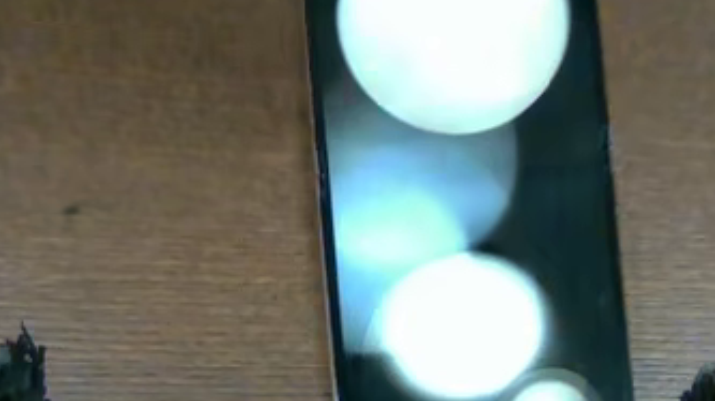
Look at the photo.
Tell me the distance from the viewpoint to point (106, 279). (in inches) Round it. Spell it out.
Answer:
Seven inches.
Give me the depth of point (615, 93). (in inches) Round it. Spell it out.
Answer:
Seven inches.
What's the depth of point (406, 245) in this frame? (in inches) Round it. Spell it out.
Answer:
Seven inches.
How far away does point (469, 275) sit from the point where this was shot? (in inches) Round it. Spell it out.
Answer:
Seven inches.
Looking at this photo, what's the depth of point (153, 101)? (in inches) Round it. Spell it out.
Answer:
Seven inches.
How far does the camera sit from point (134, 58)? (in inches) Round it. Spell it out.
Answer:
Seven inches.
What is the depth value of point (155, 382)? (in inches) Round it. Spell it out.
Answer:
Seven inches.
